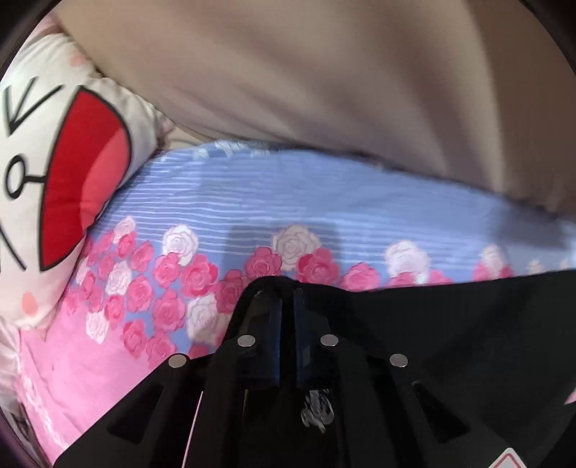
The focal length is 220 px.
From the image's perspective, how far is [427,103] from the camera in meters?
0.111

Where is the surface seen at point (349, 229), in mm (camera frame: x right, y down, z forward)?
(50, -9, 181)

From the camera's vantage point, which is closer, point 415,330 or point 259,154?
point 415,330

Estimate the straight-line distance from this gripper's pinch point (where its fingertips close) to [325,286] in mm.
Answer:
37

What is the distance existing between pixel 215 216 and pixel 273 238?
0.061 metres

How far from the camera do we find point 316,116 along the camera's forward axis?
6.21 inches

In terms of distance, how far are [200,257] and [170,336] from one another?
72 mm

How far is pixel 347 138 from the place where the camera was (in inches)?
7.02

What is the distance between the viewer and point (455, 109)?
0.340ft

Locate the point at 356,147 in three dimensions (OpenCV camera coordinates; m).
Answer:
(0.063, -0.088, 0.191)

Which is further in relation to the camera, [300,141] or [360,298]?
[300,141]

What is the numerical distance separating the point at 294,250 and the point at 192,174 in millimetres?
149

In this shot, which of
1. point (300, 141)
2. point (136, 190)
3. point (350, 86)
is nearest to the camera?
point (350, 86)

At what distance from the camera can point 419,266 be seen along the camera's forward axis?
0.521 ft

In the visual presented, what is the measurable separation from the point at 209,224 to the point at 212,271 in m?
0.047

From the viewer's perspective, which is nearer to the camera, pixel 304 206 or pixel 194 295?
pixel 194 295

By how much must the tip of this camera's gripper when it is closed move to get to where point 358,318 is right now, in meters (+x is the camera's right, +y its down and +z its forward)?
(0.048, 0.019, 0.011)

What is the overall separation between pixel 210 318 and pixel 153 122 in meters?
0.227

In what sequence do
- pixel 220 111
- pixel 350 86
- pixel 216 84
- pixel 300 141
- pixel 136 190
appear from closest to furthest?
1. pixel 350 86
2. pixel 216 84
3. pixel 220 111
4. pixel 300 141
5. pixel 136 190

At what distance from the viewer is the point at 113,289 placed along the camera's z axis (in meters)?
0.168

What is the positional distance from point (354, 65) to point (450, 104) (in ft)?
0.239

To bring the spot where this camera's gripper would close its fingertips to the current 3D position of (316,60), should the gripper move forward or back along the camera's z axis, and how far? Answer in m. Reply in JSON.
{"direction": "back", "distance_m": 0.024}

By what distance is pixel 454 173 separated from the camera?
6.85 inches

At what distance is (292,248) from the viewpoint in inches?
6.95

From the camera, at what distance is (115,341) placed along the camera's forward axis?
0.464ft

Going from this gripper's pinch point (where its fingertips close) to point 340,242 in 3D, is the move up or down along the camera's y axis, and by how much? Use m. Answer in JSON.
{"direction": "up", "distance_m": 0.034}

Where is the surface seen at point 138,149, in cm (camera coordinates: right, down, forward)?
(-17.6, -10.6, 20.0)
